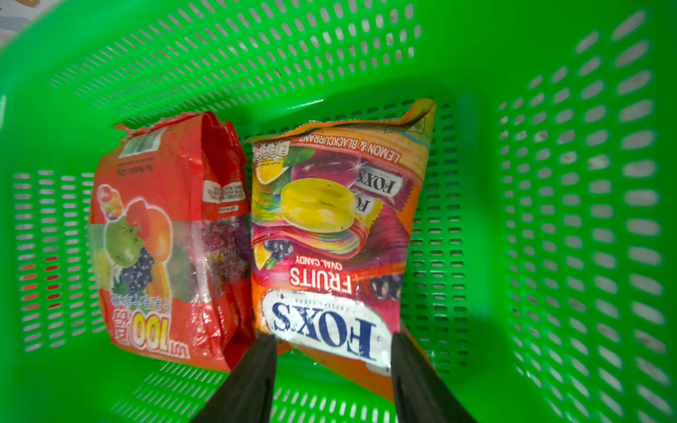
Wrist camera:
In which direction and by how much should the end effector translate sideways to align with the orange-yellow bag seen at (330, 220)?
3 mm to the left
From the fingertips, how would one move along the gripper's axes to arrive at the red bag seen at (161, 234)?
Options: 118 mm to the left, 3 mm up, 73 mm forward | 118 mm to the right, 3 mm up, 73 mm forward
118 mm to the left, 3 mm up, 73 mm forward
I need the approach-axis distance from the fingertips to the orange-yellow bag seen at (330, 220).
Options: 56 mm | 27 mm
56 mm
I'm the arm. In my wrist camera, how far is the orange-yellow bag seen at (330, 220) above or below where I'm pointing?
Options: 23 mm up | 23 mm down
23 mm up
